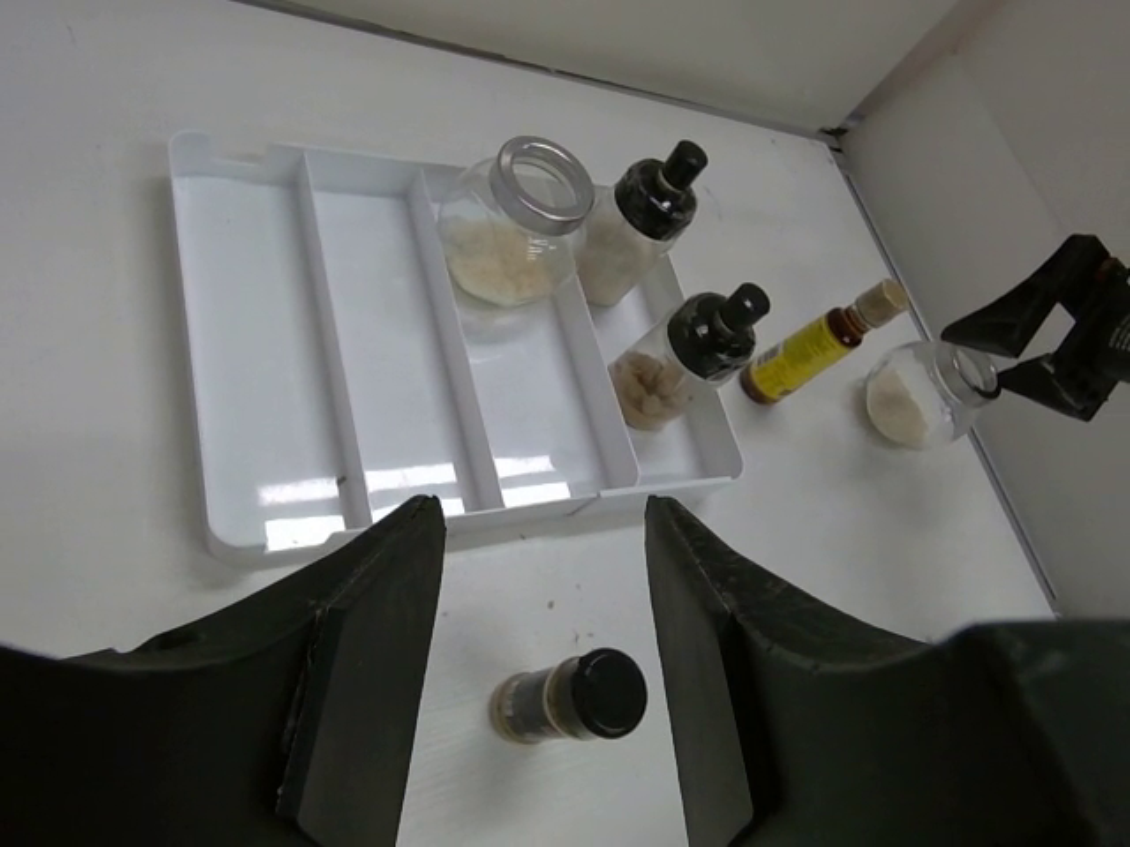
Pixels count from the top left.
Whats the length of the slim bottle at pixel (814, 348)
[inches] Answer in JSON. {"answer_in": 6.1}
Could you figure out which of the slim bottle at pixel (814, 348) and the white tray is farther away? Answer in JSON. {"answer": "slim bottle"}
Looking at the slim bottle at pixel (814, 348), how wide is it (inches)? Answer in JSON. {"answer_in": 1.5}
